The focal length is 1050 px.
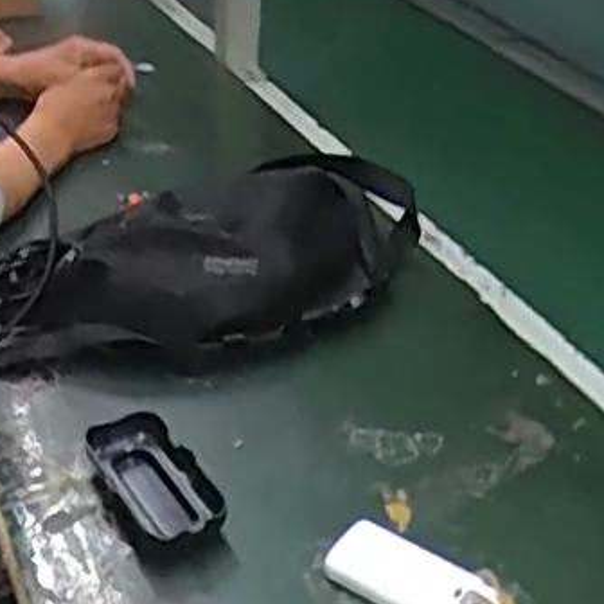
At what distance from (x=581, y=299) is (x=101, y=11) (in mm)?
704

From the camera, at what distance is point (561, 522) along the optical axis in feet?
2.103

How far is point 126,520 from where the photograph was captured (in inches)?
23.16

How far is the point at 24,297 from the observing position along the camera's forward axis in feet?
2.473

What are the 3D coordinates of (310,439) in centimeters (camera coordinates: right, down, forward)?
(0.5, 9.0, 68.2)

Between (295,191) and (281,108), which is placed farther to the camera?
(281,108)

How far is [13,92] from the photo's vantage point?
1.035 metres

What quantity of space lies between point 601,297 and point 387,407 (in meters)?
0.574

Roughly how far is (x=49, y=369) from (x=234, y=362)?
0.421ft

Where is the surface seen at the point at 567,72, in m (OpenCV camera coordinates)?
(0.292, -0.252, 1.196)

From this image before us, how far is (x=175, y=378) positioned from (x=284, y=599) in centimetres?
19.9

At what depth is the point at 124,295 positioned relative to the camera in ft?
2.410

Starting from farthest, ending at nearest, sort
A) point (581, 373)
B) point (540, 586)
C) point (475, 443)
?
point (581, 373) → point (475, 443) → point (540, 586)

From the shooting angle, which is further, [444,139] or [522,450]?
[444,139]

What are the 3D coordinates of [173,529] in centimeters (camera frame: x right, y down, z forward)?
(-7.7, 13.6, 61.9)

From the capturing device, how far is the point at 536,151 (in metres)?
1.331

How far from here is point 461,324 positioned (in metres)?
0.801

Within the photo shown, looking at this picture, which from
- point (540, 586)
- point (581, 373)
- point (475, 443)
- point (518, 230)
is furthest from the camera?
point (518, 230)

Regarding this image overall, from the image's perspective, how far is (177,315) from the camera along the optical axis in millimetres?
733

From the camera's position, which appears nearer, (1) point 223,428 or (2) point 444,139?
(1) point 223,428

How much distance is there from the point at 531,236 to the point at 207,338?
0.793m

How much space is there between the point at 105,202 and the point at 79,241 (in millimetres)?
214
